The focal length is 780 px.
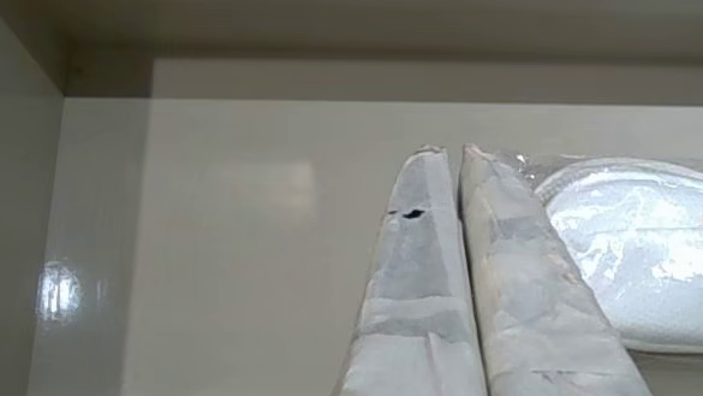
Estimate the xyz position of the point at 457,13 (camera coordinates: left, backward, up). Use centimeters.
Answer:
(-6.9, -50.0, 11.8)

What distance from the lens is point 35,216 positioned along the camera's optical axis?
0.53m

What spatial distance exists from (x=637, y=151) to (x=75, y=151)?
1.304 ft

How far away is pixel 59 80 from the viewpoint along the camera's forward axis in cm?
55.9

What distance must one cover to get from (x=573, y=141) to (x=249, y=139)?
0.756 ft

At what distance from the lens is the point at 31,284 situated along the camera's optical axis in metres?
0.52

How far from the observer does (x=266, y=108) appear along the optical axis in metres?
0.57

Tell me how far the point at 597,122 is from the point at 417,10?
0.524 feet

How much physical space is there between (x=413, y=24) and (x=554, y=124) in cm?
12.6

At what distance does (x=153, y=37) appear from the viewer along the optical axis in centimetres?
55.7

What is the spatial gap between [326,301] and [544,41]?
9.15 inches

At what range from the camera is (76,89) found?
0.57 metres

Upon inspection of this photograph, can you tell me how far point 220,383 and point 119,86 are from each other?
225mm

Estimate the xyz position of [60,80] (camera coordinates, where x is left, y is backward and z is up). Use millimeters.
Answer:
(202, -558, 82)

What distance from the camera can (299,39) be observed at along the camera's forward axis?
548 mm

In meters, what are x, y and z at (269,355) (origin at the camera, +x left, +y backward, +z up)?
(0.053, -0.519, -0.104)

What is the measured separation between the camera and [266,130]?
0.56 m

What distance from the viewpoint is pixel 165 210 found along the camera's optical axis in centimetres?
54.7
